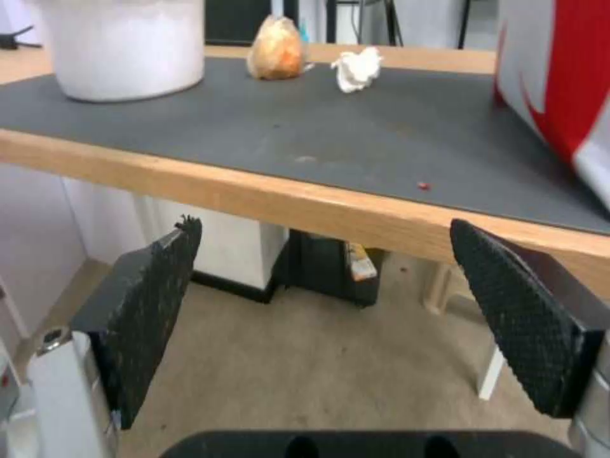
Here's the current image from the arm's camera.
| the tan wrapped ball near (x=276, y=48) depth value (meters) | 0.469 |
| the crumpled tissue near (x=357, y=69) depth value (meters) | 0.443 |
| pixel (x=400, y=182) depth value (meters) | 0.238 |
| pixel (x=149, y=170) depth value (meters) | 0.269 |
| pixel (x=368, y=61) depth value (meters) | 0.457 |
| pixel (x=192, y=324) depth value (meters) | 1.219 |
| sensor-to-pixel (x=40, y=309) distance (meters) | 1.250 |
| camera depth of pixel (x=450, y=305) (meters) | 1.278 |
